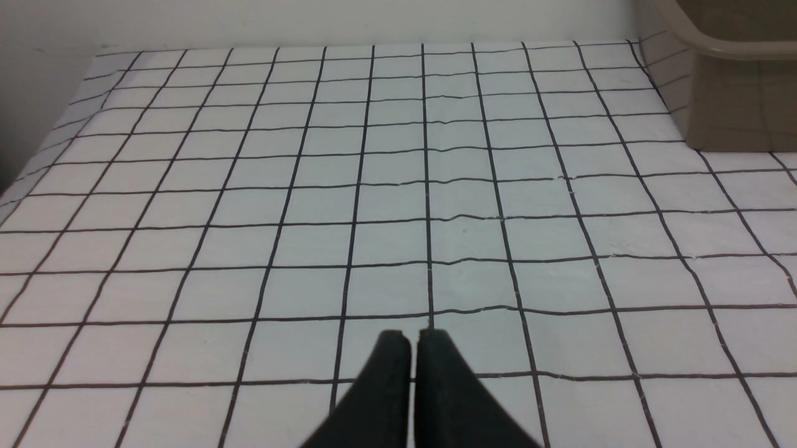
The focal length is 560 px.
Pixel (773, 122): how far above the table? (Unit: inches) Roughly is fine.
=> It's 1 inch up.
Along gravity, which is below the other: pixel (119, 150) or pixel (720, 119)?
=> It's pixel (119, 150).
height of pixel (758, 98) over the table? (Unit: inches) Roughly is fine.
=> It's 2 inches up.
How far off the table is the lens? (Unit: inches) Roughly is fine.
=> It's 9 inches up.
